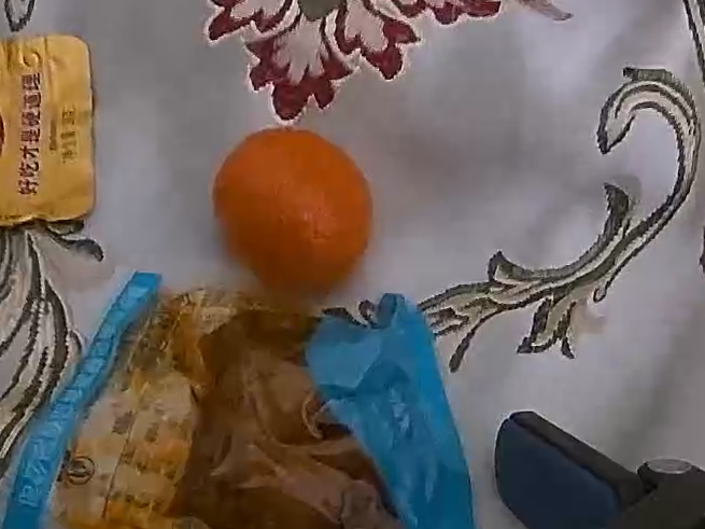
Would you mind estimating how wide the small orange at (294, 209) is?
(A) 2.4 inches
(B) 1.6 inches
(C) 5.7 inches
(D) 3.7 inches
(B)

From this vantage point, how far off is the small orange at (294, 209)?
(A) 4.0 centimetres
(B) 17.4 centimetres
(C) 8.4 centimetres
(B)

